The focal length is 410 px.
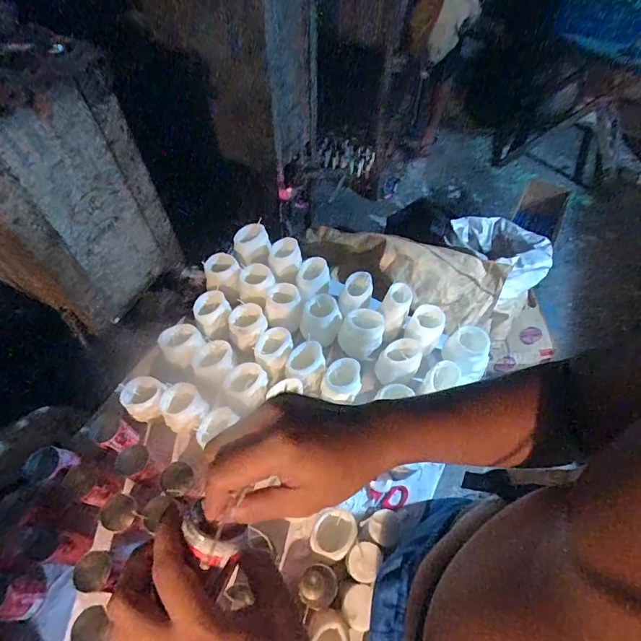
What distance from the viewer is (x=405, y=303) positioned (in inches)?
31.93

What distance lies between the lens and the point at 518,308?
1238mm

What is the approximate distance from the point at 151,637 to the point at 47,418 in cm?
78.9

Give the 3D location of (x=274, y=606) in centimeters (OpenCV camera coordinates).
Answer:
(-3.1, 19.4, 27.9)

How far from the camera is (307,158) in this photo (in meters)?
1.21

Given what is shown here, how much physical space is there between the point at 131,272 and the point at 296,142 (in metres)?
0.58

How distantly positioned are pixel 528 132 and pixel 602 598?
2.52 metres

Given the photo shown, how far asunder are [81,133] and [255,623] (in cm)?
65.8

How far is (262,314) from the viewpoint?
2.665 ft

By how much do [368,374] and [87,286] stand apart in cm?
54.7

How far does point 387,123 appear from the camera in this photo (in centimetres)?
170.3

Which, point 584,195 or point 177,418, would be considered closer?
point 177,418

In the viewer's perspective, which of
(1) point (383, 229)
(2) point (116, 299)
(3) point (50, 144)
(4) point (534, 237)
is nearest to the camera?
(3) point (50, 144)

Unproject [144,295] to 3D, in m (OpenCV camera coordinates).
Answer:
(-0.366, -0.052, 0.854)

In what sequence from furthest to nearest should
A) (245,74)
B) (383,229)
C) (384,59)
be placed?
1. (383,229)
2. (384,59)
3. (245,74)

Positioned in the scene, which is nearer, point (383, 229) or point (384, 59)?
point (384, 59)

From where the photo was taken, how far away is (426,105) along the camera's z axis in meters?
1.55

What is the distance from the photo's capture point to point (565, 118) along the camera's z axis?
234.7 cm

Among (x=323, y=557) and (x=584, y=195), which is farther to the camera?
(x=584, y=195)

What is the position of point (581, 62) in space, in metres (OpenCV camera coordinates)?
(1.413, -1.398, 2.229)

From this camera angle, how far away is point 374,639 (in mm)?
475

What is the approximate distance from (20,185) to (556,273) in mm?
2053

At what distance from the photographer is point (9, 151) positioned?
0.53 m
